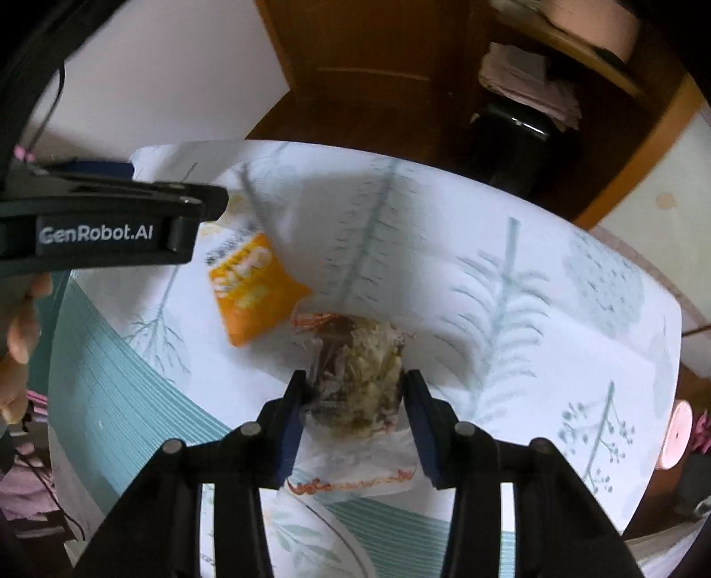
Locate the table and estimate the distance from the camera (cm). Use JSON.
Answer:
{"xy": [556, 400], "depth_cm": 11.8}

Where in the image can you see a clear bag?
(356,387)

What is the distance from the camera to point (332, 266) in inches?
6.08

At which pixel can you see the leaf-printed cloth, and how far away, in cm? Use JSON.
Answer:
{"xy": [511, 285], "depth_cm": 13.7}

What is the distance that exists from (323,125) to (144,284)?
46.59 inches

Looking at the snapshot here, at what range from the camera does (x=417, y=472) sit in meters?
0.122

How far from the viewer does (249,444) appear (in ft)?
0.229

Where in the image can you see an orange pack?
[253,289]

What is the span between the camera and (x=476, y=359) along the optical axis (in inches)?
5.18

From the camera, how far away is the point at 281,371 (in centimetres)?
14.5

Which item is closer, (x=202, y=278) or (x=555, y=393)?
(x=555, y=393)

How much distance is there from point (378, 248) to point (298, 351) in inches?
2.89

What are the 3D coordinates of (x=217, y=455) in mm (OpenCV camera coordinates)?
(-40, 43, 63)

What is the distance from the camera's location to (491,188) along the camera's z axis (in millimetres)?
152

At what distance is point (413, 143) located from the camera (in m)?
0.954

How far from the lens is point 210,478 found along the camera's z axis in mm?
60

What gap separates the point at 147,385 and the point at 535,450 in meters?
0.237

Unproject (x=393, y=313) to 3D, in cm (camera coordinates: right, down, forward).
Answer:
(2.0, 0.4, 14.4)

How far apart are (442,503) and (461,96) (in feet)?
4.076

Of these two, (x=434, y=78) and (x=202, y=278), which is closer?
(x=202, y=278)

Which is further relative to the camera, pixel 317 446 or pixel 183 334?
pixel 183 334
